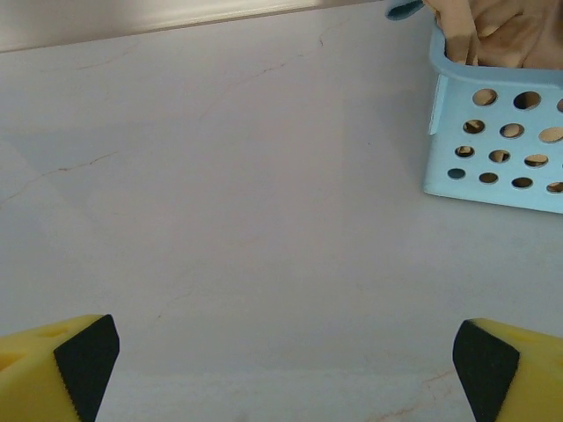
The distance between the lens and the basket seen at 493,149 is 15.8 centimeters.
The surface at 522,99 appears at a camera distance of 13.7 centimeters.
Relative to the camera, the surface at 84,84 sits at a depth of 34.3 centimeters.
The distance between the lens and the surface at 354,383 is 14.4 centimeters.
